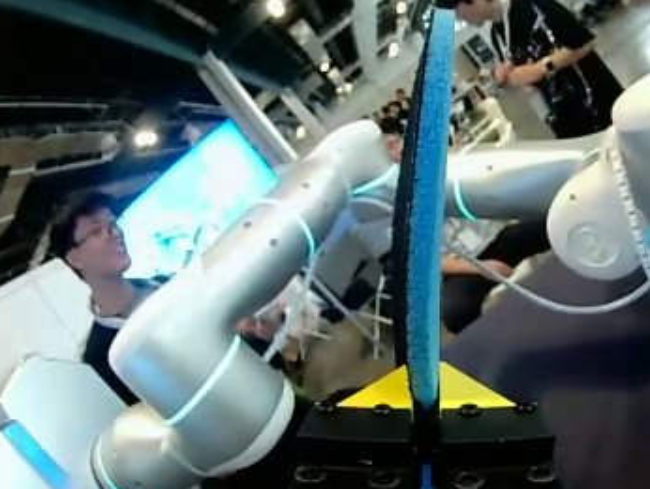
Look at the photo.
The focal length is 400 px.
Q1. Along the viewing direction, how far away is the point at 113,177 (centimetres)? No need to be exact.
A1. About 622 centimetres

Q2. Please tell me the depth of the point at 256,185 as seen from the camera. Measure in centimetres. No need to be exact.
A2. About 193 centimetres

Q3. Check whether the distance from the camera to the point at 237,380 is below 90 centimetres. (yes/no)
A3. Yes

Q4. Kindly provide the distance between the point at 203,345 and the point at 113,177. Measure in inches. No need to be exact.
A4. About 277 inches

